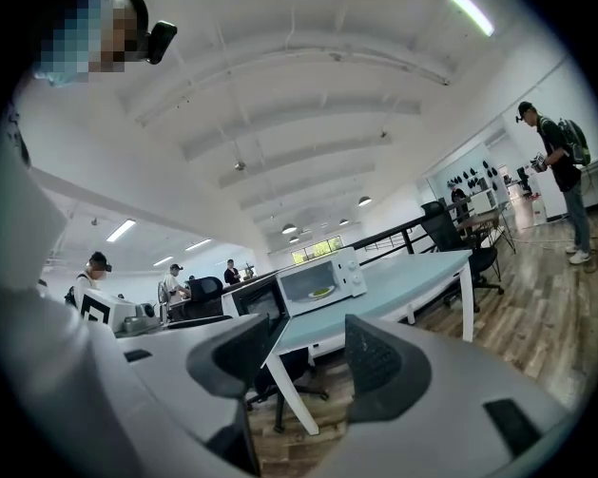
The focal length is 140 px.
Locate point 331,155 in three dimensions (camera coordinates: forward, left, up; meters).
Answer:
(3.743, -0.913, 2.407)

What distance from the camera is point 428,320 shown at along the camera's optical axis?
0.976 m

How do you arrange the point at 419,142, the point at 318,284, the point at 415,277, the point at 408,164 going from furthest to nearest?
the point at 408,164 → the point at 419,142 → the point at 318,284 → the point at 415,277

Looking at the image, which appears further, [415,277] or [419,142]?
[419,142]

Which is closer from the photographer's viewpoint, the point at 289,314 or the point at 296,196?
the point at 289,314

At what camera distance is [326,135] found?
3076mm

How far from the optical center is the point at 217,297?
1.047 meters

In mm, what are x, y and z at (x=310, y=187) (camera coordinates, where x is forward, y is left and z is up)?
(4746, -384, 1756)

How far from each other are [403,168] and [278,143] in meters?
4.176

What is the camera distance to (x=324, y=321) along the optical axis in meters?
0.526

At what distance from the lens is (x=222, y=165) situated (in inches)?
116.24

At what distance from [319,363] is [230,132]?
3.708m

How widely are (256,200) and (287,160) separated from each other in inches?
68.55

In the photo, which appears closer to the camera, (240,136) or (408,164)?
(240,136)

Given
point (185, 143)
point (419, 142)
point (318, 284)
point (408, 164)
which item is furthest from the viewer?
point (408, 164)

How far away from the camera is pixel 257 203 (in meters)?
4.647

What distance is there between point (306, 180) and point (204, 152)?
3043 mm

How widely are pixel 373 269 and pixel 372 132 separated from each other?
13.300 feet

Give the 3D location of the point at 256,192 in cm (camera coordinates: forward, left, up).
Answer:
(427.9, 133.1, 145.1)

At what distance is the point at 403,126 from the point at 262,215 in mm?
5515

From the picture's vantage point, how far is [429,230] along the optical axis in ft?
4.153

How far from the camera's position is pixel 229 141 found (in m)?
2.378

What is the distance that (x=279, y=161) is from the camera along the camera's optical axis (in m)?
3.505
